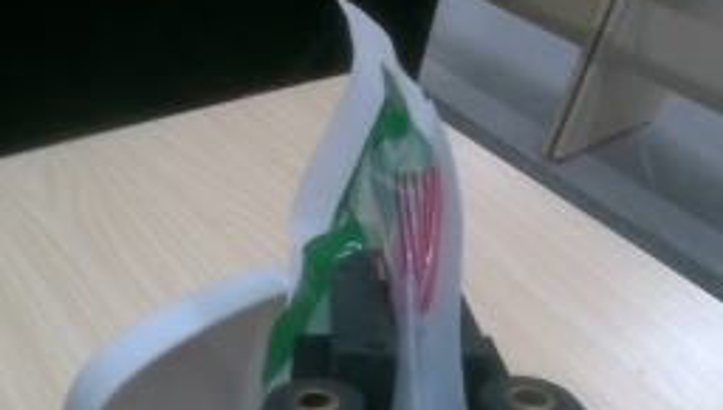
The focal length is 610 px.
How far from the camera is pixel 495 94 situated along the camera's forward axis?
2201mm

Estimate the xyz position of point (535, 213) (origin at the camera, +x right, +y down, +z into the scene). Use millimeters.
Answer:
(139, 8, 505)

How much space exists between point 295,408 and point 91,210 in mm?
396

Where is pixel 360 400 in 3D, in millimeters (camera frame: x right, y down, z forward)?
(0, 23, 71)

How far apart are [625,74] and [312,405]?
1.96 meters

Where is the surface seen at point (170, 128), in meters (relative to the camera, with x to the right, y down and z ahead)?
(-0.161, -0.064, 0.515)

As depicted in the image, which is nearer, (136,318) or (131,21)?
(136,318)

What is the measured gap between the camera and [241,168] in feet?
1.59

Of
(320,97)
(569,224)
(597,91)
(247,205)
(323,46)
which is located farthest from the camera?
(597,91)

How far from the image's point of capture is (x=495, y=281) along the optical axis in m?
0.43

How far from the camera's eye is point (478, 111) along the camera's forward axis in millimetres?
2097

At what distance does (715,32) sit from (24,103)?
57.96 inches

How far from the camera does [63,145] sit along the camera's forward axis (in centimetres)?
47.6

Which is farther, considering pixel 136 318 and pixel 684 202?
pixel 684 202

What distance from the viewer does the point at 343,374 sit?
0.260 feet

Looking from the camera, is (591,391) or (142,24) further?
(142,24)

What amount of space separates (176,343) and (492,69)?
2349mm

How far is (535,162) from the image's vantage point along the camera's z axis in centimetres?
189.8

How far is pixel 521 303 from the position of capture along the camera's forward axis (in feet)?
1.37

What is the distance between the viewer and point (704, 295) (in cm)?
45.9

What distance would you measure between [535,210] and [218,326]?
0.41m

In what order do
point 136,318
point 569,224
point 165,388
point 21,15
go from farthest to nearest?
point 21,15, point 569,224, point 136,318, point 165,388

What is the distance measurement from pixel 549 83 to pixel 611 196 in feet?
2.08
